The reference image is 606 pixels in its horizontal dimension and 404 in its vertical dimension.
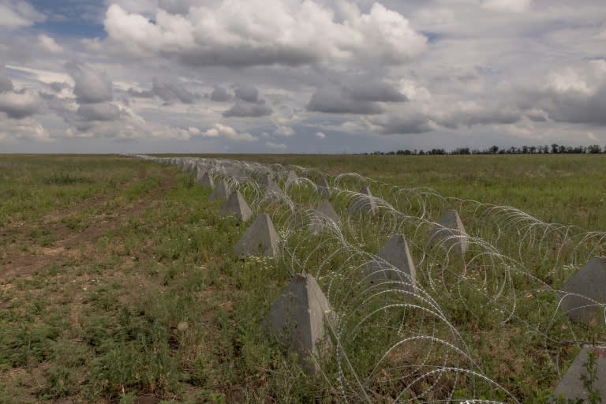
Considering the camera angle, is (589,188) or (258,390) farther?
(589,188)

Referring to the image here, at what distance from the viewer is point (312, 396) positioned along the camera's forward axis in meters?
3.79

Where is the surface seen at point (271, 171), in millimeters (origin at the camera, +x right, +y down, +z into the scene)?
(-1305, -1272, 17484)

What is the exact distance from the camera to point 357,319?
5023 millimetres

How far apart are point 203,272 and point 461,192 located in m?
12.9

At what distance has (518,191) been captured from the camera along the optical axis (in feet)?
54.5

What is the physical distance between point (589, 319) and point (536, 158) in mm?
53696

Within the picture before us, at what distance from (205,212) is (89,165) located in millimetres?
40821

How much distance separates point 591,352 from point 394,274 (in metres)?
3.49

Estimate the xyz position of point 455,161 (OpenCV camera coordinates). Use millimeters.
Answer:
(15649, -4165, 42812)

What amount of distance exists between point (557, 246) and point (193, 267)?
320 inches

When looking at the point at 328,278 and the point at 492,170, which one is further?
the point at 492,170

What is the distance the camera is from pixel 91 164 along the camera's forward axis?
1960 inches

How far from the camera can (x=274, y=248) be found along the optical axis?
26.4ft

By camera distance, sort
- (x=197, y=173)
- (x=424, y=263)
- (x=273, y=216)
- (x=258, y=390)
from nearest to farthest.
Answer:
(x=258, y=390), (x=424, y=263), (x=273, y=216), (x=197, y=173)

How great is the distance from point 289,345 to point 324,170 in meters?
30.1

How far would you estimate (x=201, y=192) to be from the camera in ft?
60.6

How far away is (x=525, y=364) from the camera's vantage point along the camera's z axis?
14.6ft

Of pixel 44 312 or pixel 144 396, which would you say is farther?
pixel 44 312

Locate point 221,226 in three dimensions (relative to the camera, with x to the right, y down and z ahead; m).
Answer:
(-2.10, 0.62, 10.76)

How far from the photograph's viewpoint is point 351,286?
640 centimetres

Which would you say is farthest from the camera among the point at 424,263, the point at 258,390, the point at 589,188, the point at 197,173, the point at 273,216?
the point at 197,173

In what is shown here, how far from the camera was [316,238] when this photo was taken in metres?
9.13
